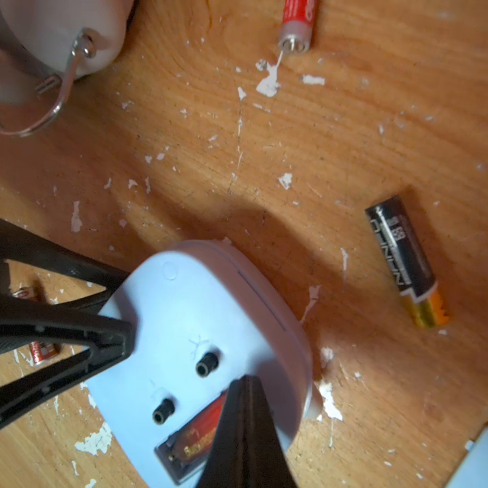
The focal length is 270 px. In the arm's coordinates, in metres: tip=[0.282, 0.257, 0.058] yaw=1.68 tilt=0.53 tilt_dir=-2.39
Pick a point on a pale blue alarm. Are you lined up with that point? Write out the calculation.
Pale blue alarm: pixel (201, 316)
Where the gripper would land: (254, 381)
Offset right in the image ≈ -0.021 m
Offset up in the image ≈ 0.021 m
Image right, in the arm's axes = (cos(yaw), sin(yaw)) = (cos(1.68), sin(1.68)) = (-0.109, 0.994)
Image up, in the arm's axes = (-sin(yaw), cos(yaw)) = (-0.994, -0.109)
Move = offset right × image right + offset up × image up = -0.021 × (-0.109, 0.994) + 0.021 × (-0.994, -0.109) = (-0.019, -0.023) m
Goal = tip + move = (0.282, 0.257) + (-0.019, -0.023) = (0.263, 0.234) m
Distance to move = √((-0.019)² + (-0.023)²) = 0.030 m
Lined up (within 0.02 m)? 0.030 ≥ 0.02, so no
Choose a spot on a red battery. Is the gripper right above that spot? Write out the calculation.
Red battery: pixel (201, 431)
Where the gripper would land: (254, 381)
Offset right in the image ≈ -0.020 m
Offset up in the image ≈ -0.021 m
Image right, in the arm's axes = (cos(yaw), sin(yaw)) = (cos(1.68), sin(1.68)) = (-0.109, 0.994)
Image up, in the arm's axes = (-sin(yaw), cos(yaw)) = (-0.994, -0.109)
Move = offset right × image right + offset up × image up = -0.020 × (-0.109, 0.994) + (-0.021) × (-0.994, -0.109) = (0.023, -0.018) m
Goal = tip + move = (0.282, 0.257) + (0.023, -0.018) = (0.305, 0.239) m
Distance to move = √(0.023² + (-0.018)²) = 0.029 m
Lined up (within 0.02 m)? 0.029 ≥ 0.02, so no
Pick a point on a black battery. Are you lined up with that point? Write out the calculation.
Black battery: pixel (407, 261)
Where the gripper would land: (254, 381)
Offset right in the image ≈ 0.054 m
Offset up in the image ≈ 0.042 m
Image right, in the arm's axes = (cos(yaw), sin(yaw)) = (cos(1.68), sin(1.68)) = (-0.109, 0.994)
Image up, in the arm's axes = (-sin(yaw), cos(yaw)) = (-0.994, -0.109)
Move = offset right × image right + offset up × image up = 0.054 × (-0.109, 0.994) + 0.042 × (-0.994, -0.109) = (-0.048, 0.049) m
Goal = tip + move = (0.282, 0.257) + (-0.048, 0.049) = (0.234, 0.306) m
Distance to move = √((-0.048)² + 0.049²) = 0.069 m
Lined up (within 0.02 m)? 0.069 ≥ 0.02, so no
